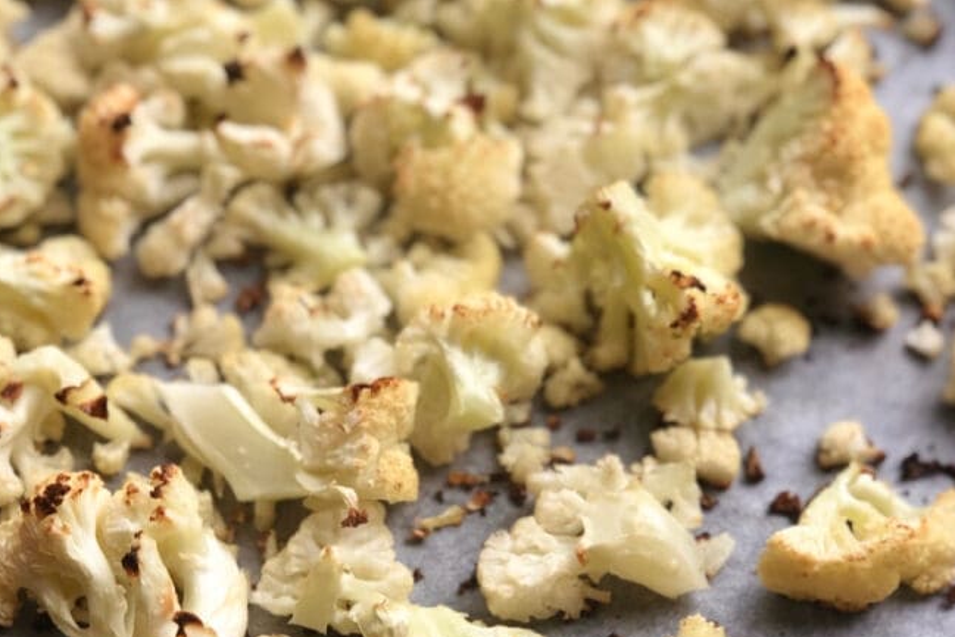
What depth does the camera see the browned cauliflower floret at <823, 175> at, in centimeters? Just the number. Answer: 53.3
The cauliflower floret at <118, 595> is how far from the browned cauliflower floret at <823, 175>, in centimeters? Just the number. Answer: 18.0
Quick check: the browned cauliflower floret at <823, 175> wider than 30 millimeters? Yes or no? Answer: Yes.
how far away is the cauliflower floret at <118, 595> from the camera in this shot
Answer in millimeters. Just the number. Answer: 480
